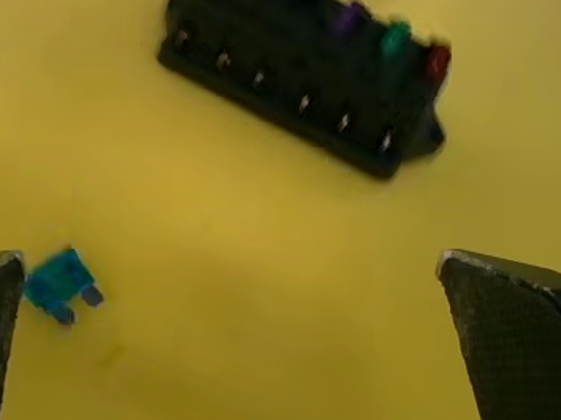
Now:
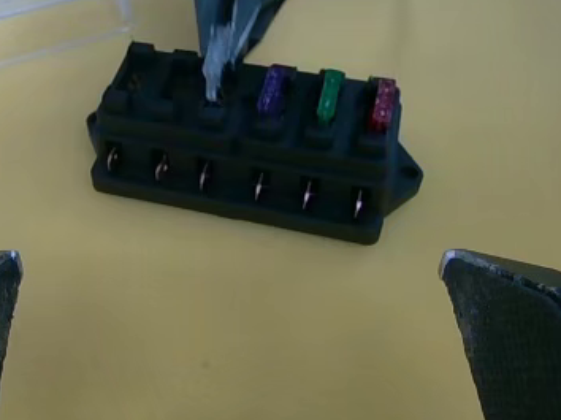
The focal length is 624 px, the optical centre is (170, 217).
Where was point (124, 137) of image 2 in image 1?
[201, 19]
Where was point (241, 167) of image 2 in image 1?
[296, 78]
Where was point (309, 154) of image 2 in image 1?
[360, 82]
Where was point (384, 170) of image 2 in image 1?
[417, 119]
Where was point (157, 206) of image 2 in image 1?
[208, 93]
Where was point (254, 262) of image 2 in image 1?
[279, 164]
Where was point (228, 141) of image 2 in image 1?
[293, 50]
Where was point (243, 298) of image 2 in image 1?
[262, 189]
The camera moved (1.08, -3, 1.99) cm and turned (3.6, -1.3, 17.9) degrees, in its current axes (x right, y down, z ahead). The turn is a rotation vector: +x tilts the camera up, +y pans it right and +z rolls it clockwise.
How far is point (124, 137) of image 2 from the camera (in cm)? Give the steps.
Same point in image 1: (201, 19)
Lens distortion: small
Corrected for the turn = (201, 19) rotated by (-3.6, 1.3, -17.9) degrees = (159, 59)
Disparity in y = 59 − 137 = -78 px
Pixels from centre = 59 − 217 = -158 px
Depth = (focal length × move down − pixels from centre × move ahead) ÷ disparity = (624 × (-3) − (-158) × 1.99) ÷ (-78) = (-1872 − (-314.42)) ÷ (-78) = -1557.58 ÷ (-78) = 20.0 cm
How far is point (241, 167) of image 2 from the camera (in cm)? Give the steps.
Same point in image 1: (296, 78)
Lens distortion: small
Corrected for the turn = (296, 78) rotated by (-3.6, 1.3, -17.9) degrees = (266, 84)
Disparity in y = 84 − 167 = -83 px
Pixels from centre = 84 − 217 = -133 px
Depth = (focal length × move down − pixels from centre × move ahead) ÷ disparity = (624 × (-3) − (-133) × 1.99) ÷ (-83) = (-1872 − (-264.67)) ÷ (-83) = -1607.33 ÷ (-83) = 19.4 cm
